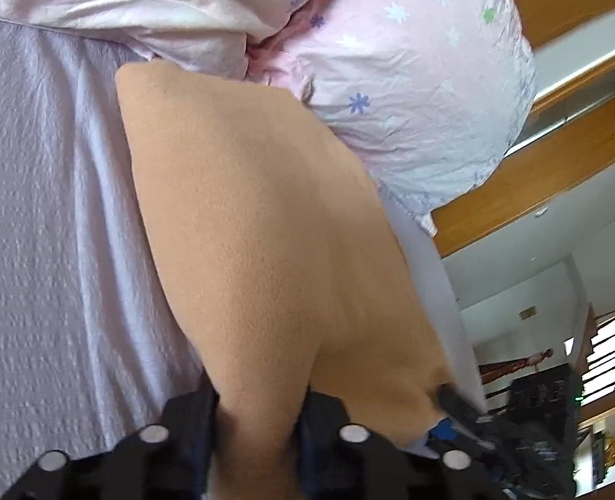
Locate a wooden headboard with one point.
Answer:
(562, 145)

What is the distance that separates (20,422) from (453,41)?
41.3 cm

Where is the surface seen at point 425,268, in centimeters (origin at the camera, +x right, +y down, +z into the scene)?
(18.2, 2.5, 50.5)

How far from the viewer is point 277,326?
0.342 ft

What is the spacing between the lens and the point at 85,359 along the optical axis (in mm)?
87

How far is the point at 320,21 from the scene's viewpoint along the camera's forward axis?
0.899 feet

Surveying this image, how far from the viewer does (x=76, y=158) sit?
11.7 centimetres

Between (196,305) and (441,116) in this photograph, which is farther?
(441,116)

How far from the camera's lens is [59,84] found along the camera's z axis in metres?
0.125

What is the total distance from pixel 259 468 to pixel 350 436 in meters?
0.032

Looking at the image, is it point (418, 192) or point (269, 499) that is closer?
point (269, 499)

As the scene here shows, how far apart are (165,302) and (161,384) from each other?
0.033 metres

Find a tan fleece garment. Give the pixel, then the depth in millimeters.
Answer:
(257, 268), 110 millimeters

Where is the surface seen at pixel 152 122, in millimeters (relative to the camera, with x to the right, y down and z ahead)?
(-66, -59, 133)

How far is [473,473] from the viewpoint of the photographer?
0.063 meters

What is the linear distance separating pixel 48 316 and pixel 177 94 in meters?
0.115

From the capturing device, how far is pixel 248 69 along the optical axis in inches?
10.41

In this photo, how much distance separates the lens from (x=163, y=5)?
15.7 cm

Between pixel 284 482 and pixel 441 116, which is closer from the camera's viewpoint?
pixel 284 482
